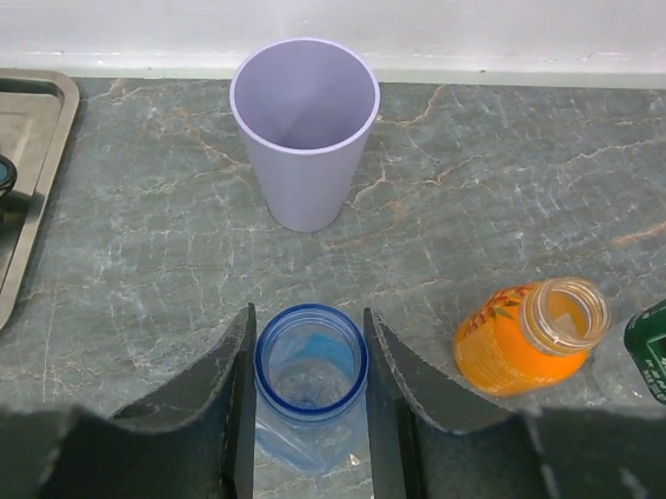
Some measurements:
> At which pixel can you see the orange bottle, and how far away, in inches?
<530, 333>, 9.8 inches
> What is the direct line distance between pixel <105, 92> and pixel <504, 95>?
14.8 inches.
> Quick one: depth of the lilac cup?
13.5 inches.
